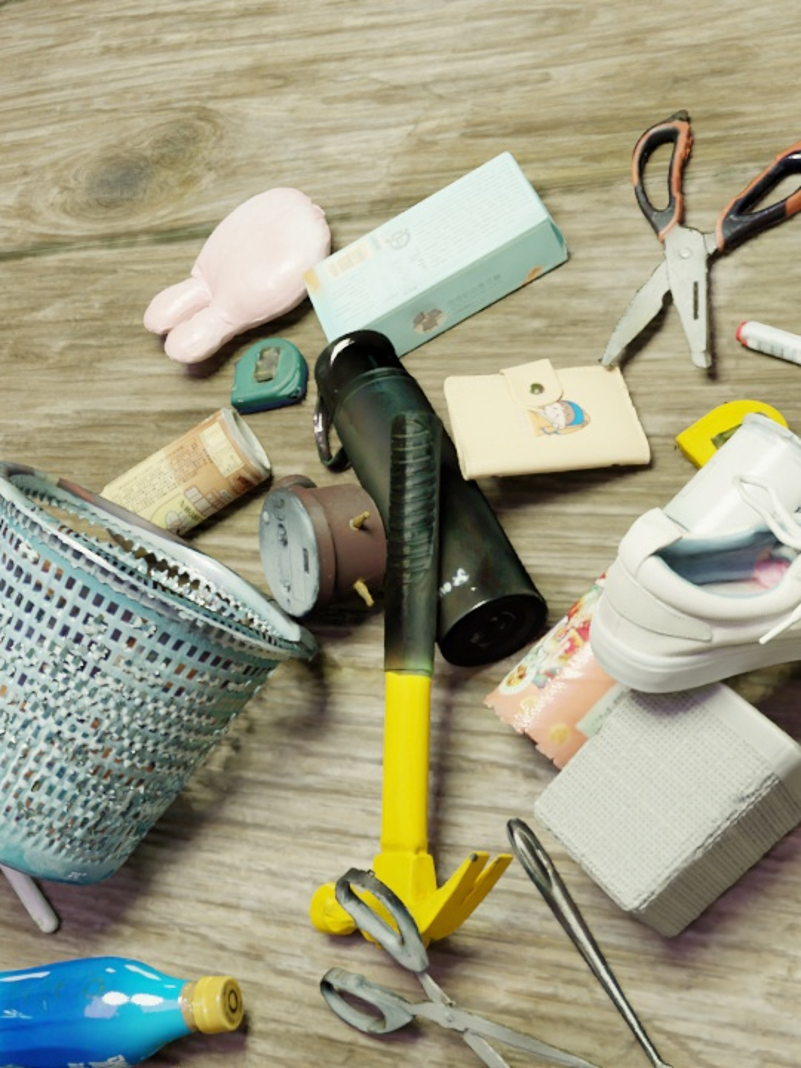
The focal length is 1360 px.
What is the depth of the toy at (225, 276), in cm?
102.9
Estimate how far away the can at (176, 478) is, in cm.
95.5
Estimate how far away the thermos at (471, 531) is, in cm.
86.9
